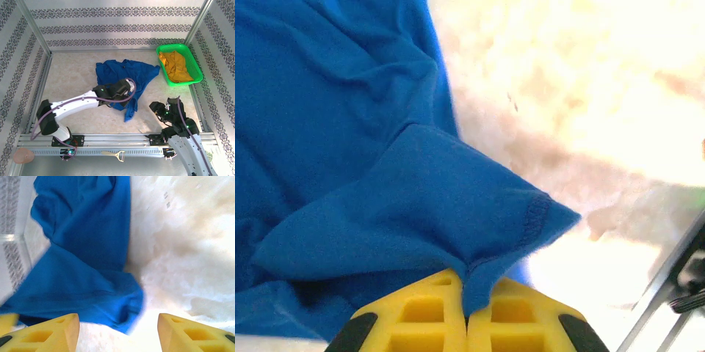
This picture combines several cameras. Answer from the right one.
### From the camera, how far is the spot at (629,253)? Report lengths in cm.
28.2

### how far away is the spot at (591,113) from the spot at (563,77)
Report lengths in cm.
5.1

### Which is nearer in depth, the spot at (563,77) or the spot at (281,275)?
spot at (281,275)

